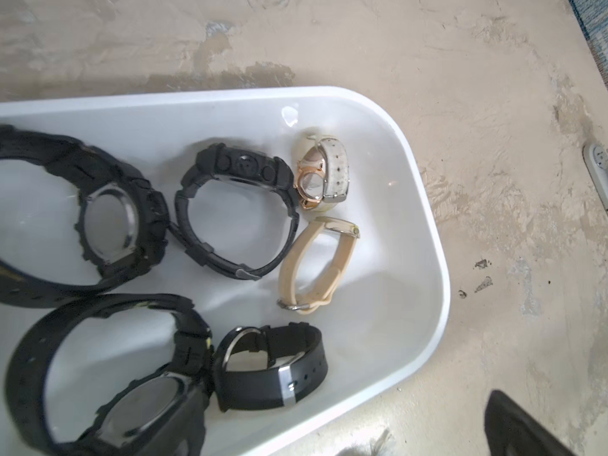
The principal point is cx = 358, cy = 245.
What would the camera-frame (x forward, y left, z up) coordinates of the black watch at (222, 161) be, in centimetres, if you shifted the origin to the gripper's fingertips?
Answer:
(6.0, 6.7, 9.0)
